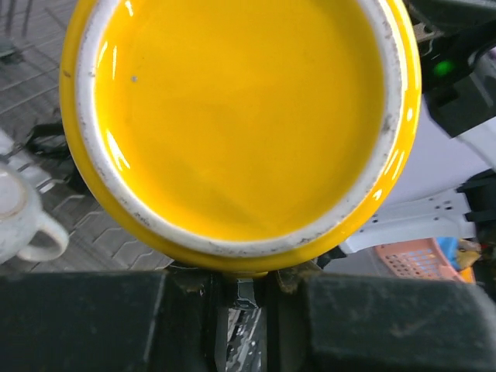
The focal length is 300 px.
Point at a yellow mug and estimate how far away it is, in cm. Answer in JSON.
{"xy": [240, 131], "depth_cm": 6.7}
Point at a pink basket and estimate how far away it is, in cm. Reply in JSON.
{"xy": [415, 259], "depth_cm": 87.7}
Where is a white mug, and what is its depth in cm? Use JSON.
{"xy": [23, 216], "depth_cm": 25.1}
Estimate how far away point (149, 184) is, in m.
0.07
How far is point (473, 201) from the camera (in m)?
0.42
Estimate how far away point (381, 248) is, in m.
0.93
